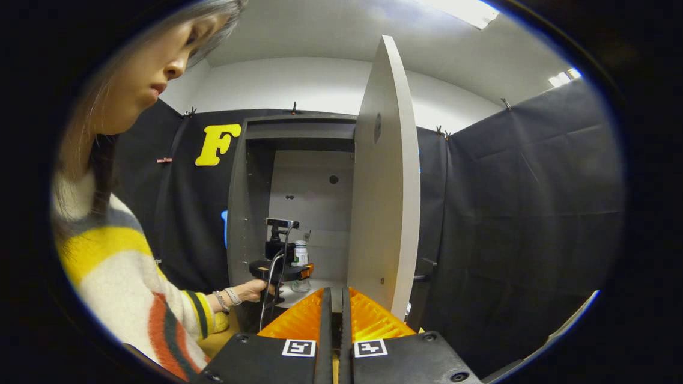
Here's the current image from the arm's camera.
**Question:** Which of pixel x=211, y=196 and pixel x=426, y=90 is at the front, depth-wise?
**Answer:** pixel x=211, y=196

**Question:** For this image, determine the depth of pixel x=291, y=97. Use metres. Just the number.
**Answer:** 1.224

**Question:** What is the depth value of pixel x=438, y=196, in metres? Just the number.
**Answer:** 1.028

